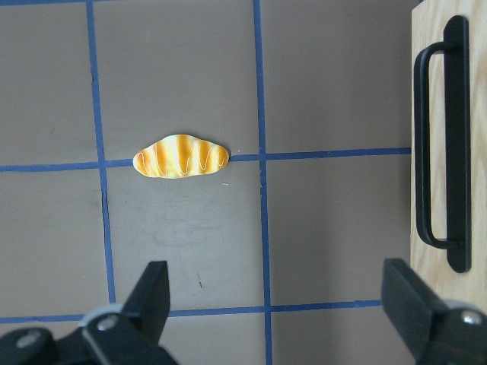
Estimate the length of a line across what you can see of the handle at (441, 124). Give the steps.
True size ≈ 17.5 cm
Opposite edges: (441, 42), (443, 249)
Size in pixels = √((443 − 441)² + (249 − 42)²) = 207 px
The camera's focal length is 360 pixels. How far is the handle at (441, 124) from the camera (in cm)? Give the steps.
Distance = focal length × true size / size in pixels = 360 × 17.5 / 207 = 30.4 cm
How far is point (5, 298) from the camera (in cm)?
54.8
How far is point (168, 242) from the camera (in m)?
0.54
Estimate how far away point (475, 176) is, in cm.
30.2
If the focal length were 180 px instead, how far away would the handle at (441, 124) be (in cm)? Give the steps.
Distance = focal length × true size / size in pixels = 180 × 17.5 / 207 = 15.2 cm
